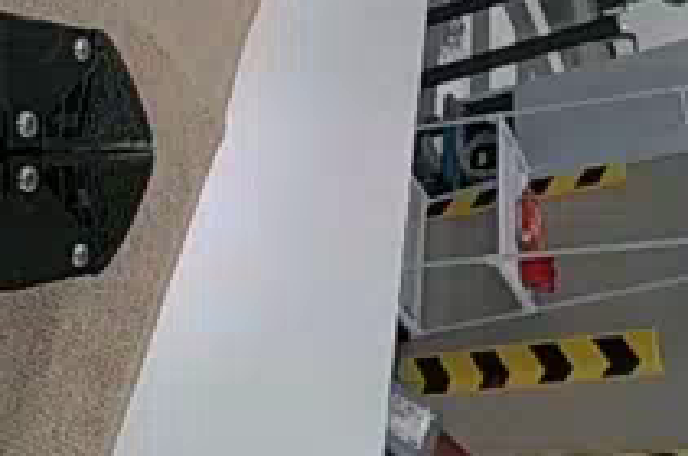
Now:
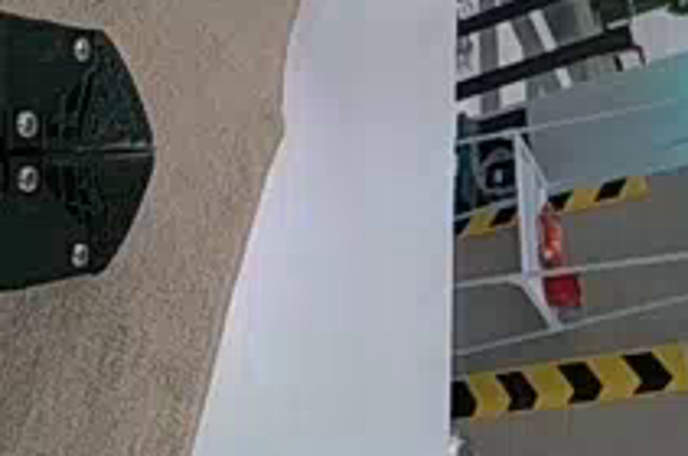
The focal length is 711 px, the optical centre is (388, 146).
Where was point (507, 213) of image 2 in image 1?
[487, 195]
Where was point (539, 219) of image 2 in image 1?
[519, 203]
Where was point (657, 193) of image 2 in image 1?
[634, 182]
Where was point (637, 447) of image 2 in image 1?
[604, 428]
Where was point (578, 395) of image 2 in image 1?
[549, 376]
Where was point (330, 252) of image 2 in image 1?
[278, 228]
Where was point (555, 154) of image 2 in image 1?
[540, 139]
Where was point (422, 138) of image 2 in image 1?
[381, 123]
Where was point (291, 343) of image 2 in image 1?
[233, 311]
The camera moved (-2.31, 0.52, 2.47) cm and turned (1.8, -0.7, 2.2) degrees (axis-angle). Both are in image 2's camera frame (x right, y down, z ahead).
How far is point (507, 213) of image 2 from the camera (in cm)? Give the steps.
In image 1: (487, 195)
Lens distortion: small
With the camera's turn undone = (487, 195) rotated by (-1.8, 0.7, -2.2) degrees = (498, 214)
Disparity in x = 498 - 507 = -9 px, too small to triangulate
Depth ≈ 252.3 cm
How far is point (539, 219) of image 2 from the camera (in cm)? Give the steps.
In image 1: (519, 203)
Lens distortion: small
With the camera's turn undone = (519, 203) rotated by (-1.8, 0.7, -2.2) degrees = (531, 220)
Disparity in x = 531 - 539 = -8 px, too small to triangulate
Depth ≈ 212.6 cm
